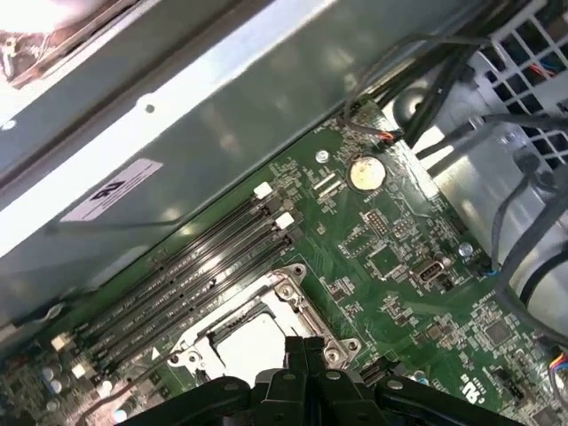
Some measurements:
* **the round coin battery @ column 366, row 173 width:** 2.3cm
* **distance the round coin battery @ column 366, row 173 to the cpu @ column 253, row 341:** 11.7cm
